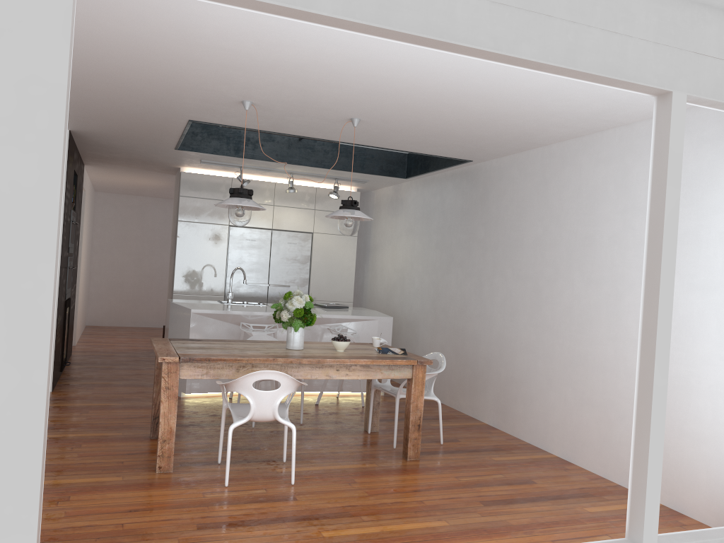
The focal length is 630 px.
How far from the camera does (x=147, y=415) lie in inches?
210

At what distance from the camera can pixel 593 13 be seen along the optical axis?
111 inches

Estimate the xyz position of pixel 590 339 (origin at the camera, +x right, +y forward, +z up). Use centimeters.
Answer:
(169, 465, -51)

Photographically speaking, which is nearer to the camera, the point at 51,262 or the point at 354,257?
the point at 51,262

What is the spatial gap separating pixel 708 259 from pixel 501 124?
1.73 meters

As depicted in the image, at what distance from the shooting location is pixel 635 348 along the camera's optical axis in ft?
13.9

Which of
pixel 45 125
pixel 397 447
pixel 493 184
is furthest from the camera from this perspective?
pixel 493 184

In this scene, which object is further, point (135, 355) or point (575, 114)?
point (135, 355)

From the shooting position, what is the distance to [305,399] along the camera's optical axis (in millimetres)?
6428

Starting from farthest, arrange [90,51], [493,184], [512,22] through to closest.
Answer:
[493,184] → [90,51] → [512,22]

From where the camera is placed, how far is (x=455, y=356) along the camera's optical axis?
6474 mm

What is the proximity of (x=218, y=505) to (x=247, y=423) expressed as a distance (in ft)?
5.99

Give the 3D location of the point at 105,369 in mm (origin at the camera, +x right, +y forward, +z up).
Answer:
(-3004, 7350, -1148)

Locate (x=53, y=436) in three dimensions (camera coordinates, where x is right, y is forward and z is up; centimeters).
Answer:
(-224, 454, -120)

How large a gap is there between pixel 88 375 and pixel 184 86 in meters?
4.05

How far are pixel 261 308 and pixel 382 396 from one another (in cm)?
163

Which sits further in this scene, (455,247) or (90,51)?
(455,247)

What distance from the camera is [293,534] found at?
10.4ft

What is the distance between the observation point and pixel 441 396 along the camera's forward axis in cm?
670

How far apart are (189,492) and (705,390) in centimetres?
309

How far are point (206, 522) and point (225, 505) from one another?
0.81 feet

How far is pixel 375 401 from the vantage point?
528cm

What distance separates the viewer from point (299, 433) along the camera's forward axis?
16.6 ft
